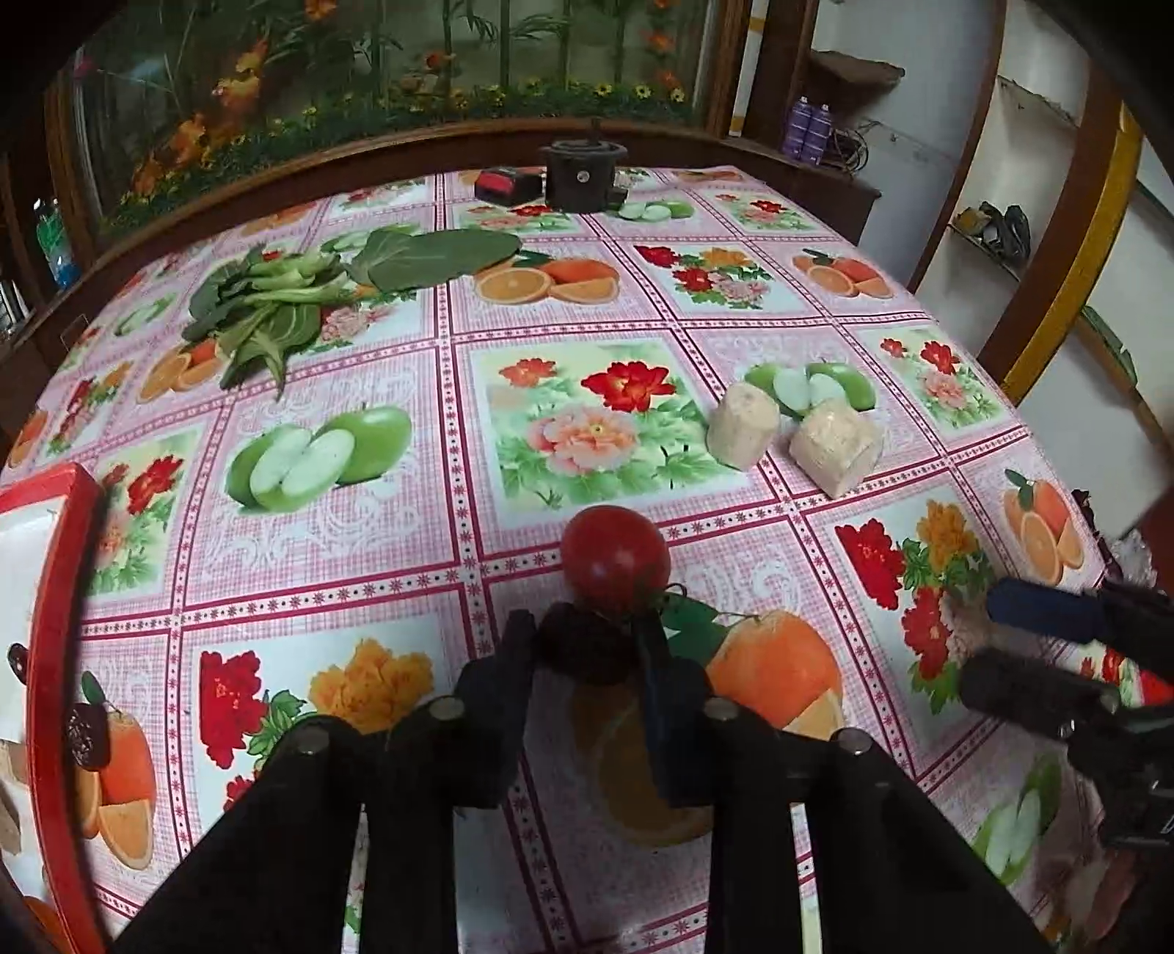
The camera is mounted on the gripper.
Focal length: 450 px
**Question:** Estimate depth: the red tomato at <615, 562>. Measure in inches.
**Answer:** 4.6

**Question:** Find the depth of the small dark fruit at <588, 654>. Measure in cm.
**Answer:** 11.1

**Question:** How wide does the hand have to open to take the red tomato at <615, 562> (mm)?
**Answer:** 30

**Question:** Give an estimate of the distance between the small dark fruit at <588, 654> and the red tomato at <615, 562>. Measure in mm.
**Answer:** 25

